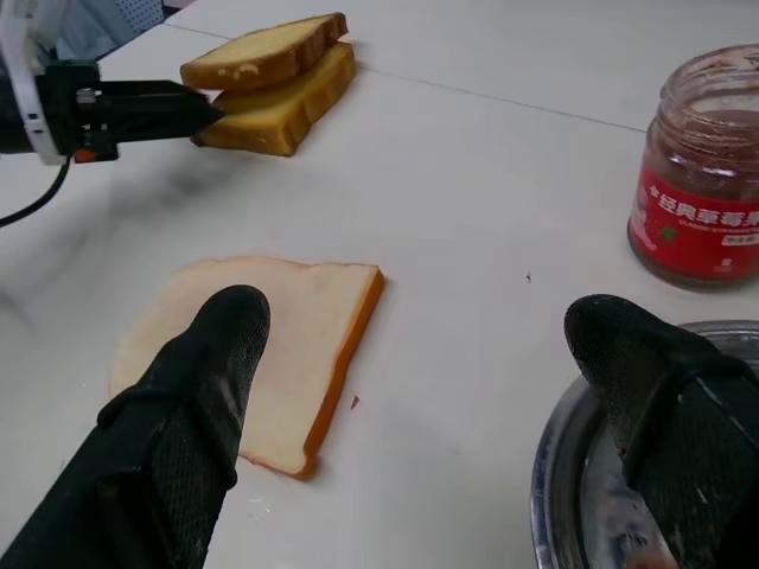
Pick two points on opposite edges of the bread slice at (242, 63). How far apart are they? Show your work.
True size ≈ 13.6 cm
Opposite edges: (183, 79), (340, 37)
Apparent size = √((340 - 183)² + (79 - 37)²) = 163 px
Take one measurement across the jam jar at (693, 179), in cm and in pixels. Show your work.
True size ≈ 9.3 cm
Opposite edges: (693, 59), (693, 286)
Apparent size = 286 - 59 = 227 px
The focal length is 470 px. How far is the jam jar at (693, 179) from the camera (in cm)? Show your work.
Distance from the camera = focal length · true size / apparent size = 470 · 9.3 / 227 = 19.3 cm
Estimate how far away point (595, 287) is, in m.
0.221
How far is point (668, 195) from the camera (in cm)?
18.5
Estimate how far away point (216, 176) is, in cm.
35.1
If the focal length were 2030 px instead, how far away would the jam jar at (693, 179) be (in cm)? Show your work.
Distance from the camera = focal length · true size / apparent size = 2030 · 9.3 / 227 = 83.2 cm
